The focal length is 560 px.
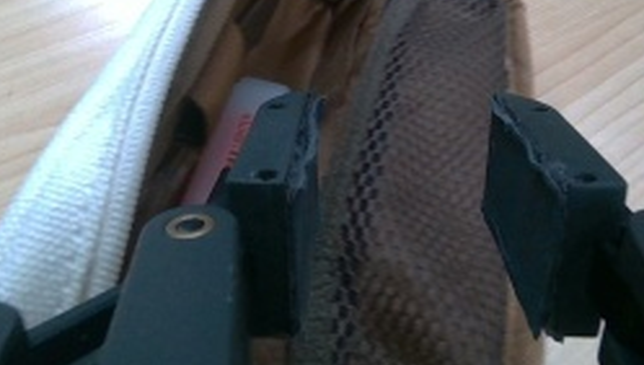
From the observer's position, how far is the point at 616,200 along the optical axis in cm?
7.5

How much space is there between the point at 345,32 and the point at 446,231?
0.11 meters

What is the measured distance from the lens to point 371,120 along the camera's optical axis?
16.8 cm

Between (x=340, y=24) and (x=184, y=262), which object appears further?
(x=340, y=24)

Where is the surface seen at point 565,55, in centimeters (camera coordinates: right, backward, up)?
(11.6, -25.6, 6.1)

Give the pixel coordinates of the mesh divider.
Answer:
(415, 174)

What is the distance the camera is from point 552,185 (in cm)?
7.9

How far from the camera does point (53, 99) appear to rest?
9.89 inches

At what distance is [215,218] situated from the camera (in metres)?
0.08

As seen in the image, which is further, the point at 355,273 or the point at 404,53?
the point at 404,53

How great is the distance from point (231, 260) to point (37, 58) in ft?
0.79

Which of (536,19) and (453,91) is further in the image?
(536,19)

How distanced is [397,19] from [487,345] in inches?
4.52

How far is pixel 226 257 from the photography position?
7.0 cm

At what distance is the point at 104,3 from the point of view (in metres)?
0.29

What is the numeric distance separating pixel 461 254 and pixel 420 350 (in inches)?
1.16

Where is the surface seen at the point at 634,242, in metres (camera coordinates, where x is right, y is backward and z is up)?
(0.040, -0.068, -0.008)

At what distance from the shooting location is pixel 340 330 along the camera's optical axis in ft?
0.45
